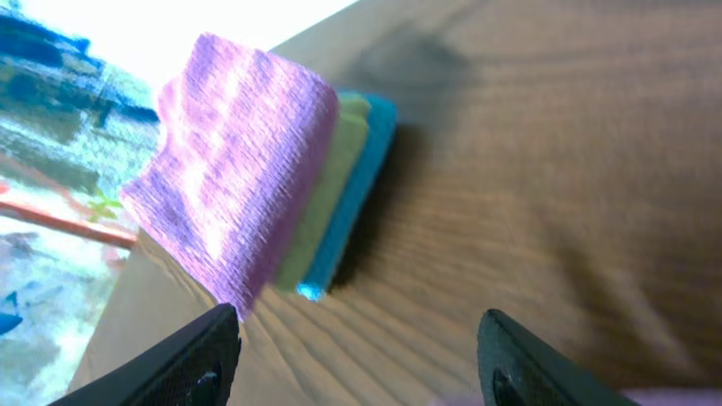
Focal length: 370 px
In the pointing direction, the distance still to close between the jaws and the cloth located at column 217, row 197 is 0.100 m.
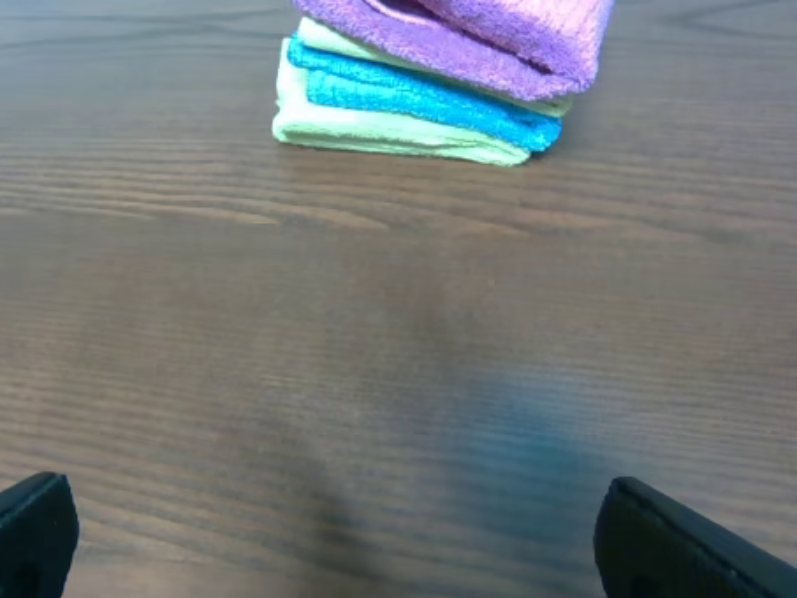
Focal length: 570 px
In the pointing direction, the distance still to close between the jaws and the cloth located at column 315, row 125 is 0.280 m.
